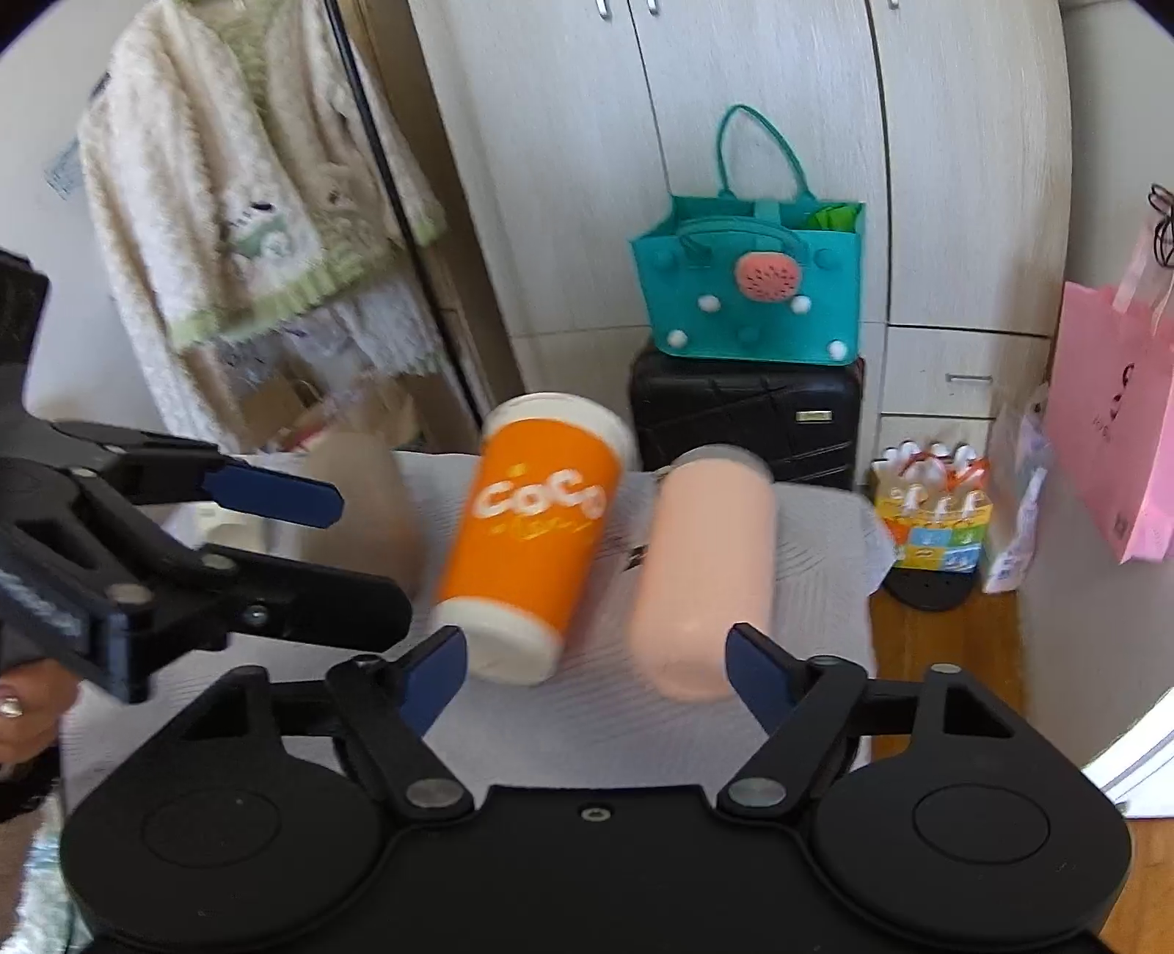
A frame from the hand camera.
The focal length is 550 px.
Starting from the middle of the photo, should the arm slide right or left to avoid the black suitcase at pixel [797, 415]?
left
Would it be wrong to say the black suitcase at pixel [797, 415] is in the right half of the picture?
no
Which item needs a wide doorway for the arm to carry it through, the teal felt bag at pixel [743, 279] or the pink cup at pixel [706, 577]?
the teal felt bag
